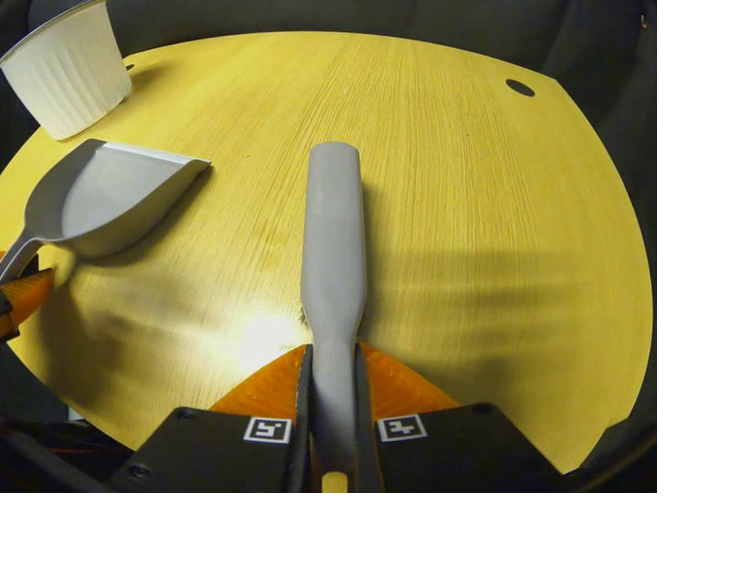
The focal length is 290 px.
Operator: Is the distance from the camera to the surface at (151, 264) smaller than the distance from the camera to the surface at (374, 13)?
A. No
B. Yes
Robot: B
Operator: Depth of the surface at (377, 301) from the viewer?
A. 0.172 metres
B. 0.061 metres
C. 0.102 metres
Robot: A
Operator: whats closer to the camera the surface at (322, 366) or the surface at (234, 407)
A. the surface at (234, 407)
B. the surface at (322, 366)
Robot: A
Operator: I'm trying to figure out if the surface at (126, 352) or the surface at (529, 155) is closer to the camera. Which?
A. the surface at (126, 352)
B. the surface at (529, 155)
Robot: A
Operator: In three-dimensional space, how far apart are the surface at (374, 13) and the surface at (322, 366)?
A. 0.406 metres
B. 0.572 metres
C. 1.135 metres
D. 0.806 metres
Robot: B
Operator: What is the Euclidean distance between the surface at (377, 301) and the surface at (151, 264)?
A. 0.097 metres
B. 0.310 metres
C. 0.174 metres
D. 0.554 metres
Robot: C
